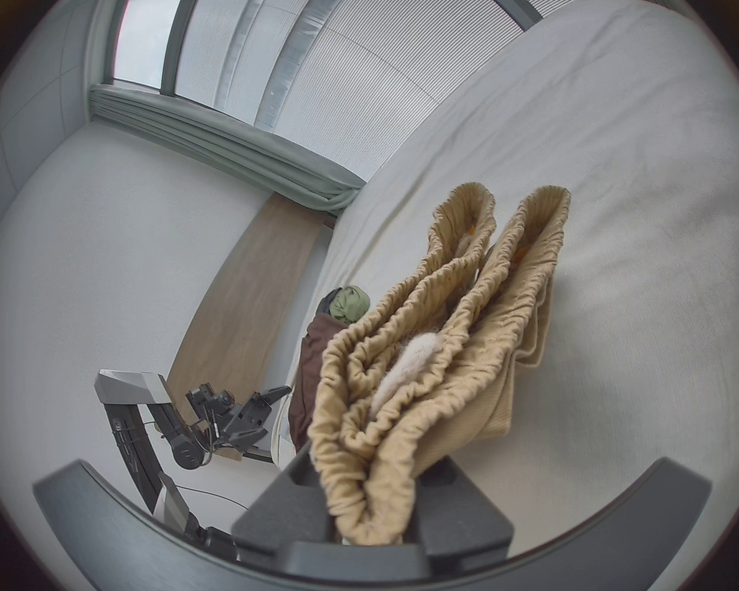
farther target (the spot at (363, 202), the spot at (346, 172)): the spot at (346, 172)
the spot at (245, 156) z distance from camera: 1012 millimetres
the spot at (291, 270) distance to camera: 1110 millimetres
the spot at (367, 157) distance from lens: 1152 millimetres
the spot at (191, 399) to the spot at (363, 202) straight line: 1026 millimetres
straight-line distance the spot at (367, 157) to the spot at (552, 343): 1346 millimetres
camera depth of the spot at (552, 343): 154 millimetres
Euclidean the spot at (346, 172)–the spot at (291, 270): 698 millimetres
